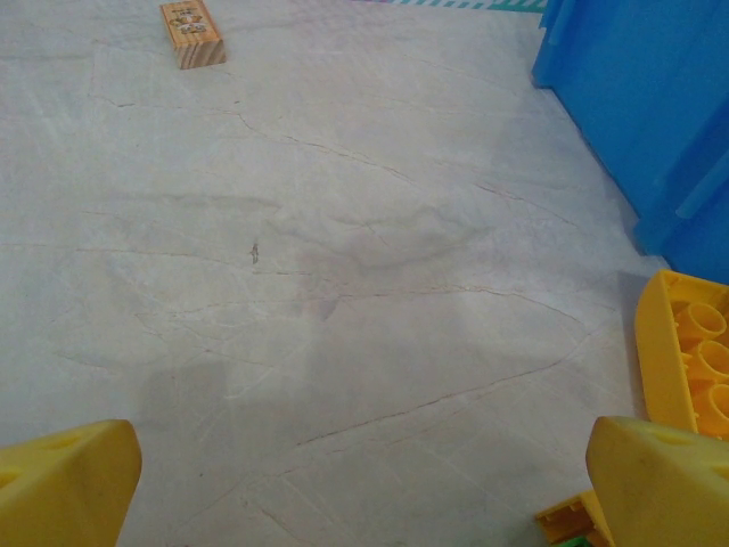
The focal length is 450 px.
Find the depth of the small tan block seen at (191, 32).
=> That's 273mm.
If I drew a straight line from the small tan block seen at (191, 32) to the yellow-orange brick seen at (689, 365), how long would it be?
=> Roughly 305mm.
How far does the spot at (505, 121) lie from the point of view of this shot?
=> Around 257mm.
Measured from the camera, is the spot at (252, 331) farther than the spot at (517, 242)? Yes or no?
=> No.
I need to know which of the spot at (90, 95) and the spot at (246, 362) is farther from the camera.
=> My answer is the spot at (90, 95).
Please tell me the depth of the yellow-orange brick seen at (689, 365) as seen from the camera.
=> It's 145mm away.
